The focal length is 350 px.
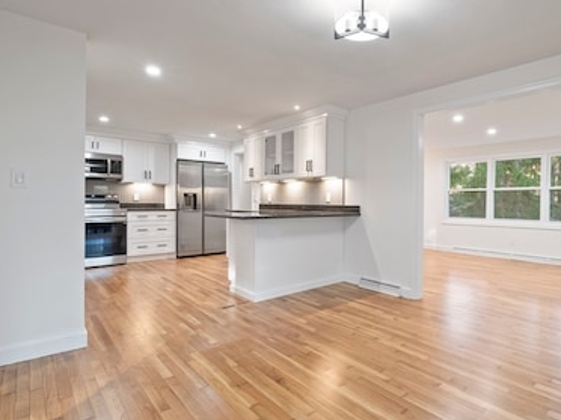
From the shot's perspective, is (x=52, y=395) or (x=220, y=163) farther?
(x=220, y=163)

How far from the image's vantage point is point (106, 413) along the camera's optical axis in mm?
2071

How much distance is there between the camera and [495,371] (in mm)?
2129

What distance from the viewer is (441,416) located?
5.67ft

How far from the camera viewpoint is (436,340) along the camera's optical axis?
2672 mm

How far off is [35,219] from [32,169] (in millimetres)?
346

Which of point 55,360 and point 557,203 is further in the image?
point 557,203

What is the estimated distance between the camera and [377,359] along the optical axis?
2436mm

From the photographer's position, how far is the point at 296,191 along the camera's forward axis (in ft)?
19.4

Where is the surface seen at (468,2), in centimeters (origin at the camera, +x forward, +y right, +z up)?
(196, 118, 130)

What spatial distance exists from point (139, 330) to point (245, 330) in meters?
0.90

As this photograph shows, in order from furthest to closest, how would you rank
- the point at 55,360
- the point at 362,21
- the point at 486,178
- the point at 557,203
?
the point at 486,178, the point at 557,203, the point at 55,360, the point at 362,21

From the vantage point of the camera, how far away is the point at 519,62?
2738 mm

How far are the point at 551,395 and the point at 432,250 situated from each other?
6.37m

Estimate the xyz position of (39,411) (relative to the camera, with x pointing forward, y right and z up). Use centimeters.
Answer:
(215, -121, -106)

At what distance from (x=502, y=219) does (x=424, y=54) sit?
553 centimetres

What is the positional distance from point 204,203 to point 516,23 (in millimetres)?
6380

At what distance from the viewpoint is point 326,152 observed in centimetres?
468

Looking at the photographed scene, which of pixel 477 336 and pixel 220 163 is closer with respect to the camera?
pixel 477 336

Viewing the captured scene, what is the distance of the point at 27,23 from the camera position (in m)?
2.77

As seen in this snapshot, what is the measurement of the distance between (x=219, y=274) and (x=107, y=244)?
2233mm

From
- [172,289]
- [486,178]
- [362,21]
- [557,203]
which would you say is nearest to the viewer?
[362,21]

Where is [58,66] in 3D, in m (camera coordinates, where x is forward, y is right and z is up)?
(2.86, -1.53, 1.04)
